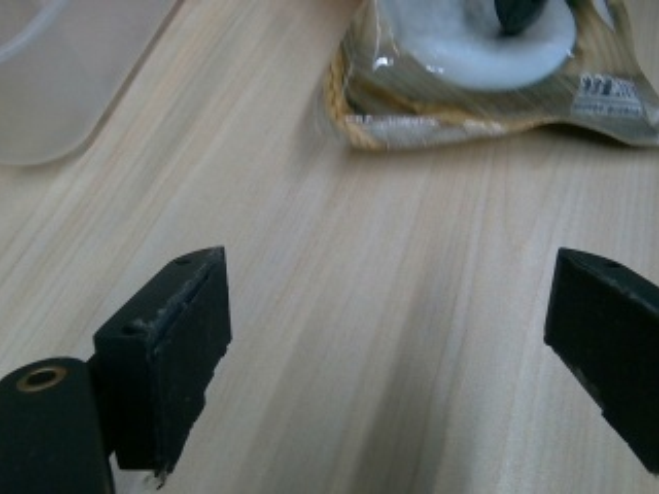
point [1, 54] distance from lens: 123 millimeters
sensor-to-point [270, 93] distance: 184 millimeters
point [353, 311] depth from viewpoint: 144 millimeters
farther from lens, point [629, 297] or point [244, 387]: point [244, 387]
point [629, 412] depth (from camera): 72 millimeters
